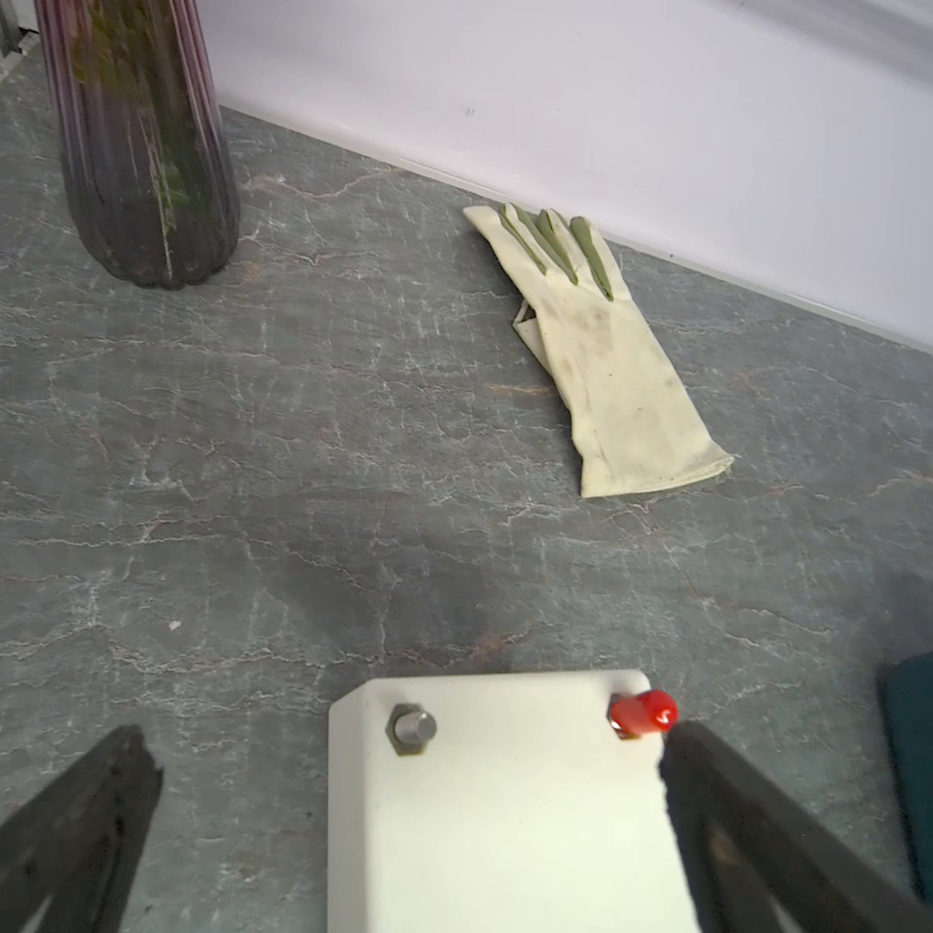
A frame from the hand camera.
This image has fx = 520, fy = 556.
Question: The gripper should point straight at the dark vase near (149,176). How far must it move in each in-plane direction, in millimeters? Digits only. Count right and down as positive.
Answer: (-141, -88)

Question: How far the fingers are from the glove near (641,438), in millimeters? Digits only.
Answer: 344

Question: If the gripper moves 400 mm in the direction it points, is it still short of the dark vase near (149,176), or not? Yes or no?
Answer: No.

